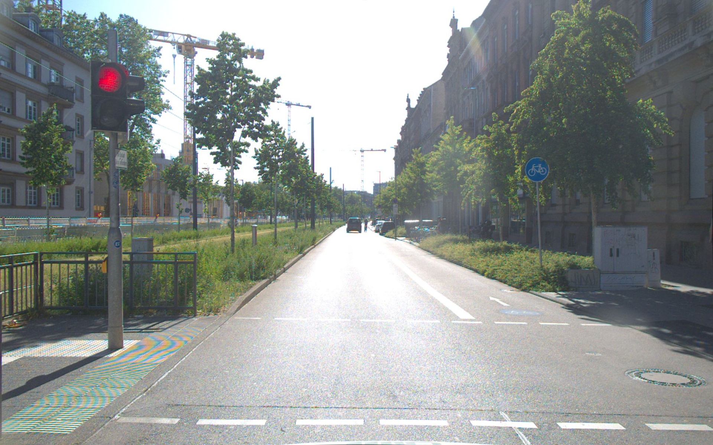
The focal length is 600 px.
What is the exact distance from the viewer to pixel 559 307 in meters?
11.5

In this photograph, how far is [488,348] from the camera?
741 centimetres

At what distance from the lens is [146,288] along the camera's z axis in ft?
36.8

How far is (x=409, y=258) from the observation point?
84.7ft

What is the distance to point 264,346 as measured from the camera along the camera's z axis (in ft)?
24.1

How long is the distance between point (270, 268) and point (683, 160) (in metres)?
13.8

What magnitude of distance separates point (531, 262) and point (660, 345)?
26.7 feet

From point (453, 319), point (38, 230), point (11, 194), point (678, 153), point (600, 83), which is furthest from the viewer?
point (11, 194)

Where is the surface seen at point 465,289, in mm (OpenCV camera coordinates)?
(2472, 1610, 14323)

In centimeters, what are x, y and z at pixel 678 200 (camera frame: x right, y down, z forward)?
(1033, -57, 1960)

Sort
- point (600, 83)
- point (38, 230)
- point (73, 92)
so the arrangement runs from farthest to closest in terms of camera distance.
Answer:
point (73, 92) → point (38, 230) → point (600, 83)

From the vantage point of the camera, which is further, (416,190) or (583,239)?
(416,190)

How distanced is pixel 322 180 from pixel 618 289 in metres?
44.1

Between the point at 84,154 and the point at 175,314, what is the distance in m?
51.9

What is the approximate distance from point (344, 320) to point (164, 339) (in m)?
2.90

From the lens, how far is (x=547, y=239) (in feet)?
108

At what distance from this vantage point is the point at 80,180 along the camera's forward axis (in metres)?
54.6

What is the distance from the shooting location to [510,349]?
7459 millimetres

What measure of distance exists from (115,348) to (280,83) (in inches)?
447

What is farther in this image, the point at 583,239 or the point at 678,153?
the point at 583,239

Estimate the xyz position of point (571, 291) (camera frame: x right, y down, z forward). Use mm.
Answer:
(4737, 1571, 13587)

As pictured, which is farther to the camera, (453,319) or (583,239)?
(583,239)

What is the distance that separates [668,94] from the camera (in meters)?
20.0
